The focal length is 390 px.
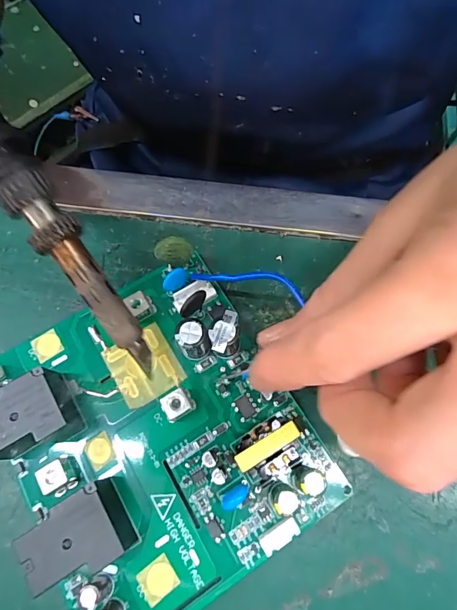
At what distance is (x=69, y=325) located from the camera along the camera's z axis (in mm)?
185

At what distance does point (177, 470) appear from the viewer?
163 mm

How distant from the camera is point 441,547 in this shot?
15.6 centimetres

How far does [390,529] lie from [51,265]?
19.5 cm

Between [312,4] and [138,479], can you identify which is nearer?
[312,4]

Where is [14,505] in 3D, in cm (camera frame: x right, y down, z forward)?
(-8.7, 8.1, 16.5)

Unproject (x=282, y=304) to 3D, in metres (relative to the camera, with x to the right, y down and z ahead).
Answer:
(0.027, -0.001, 0.192)

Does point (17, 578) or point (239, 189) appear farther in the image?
point (239, 189)

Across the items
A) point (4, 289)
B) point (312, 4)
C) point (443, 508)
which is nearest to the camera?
point (312, 4)

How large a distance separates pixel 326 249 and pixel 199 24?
0.112 m

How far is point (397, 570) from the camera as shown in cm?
15.4

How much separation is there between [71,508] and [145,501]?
0.030m

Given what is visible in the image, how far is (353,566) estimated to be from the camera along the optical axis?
15.5cm

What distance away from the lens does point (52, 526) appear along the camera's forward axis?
140 millimetres

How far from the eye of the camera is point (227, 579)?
151 mm

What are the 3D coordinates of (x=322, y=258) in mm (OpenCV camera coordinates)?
(48, -24, 198)

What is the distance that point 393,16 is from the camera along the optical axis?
0.486ft

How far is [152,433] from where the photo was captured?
16.8 centimetres

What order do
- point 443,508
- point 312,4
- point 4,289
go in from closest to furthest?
point 312,4
point 443,508
point 4,289

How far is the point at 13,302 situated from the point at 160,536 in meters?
0.125

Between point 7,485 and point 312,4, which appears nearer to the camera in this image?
point 312,4

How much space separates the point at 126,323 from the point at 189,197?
8.5 cm

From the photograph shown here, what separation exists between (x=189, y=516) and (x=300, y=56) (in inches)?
7.65
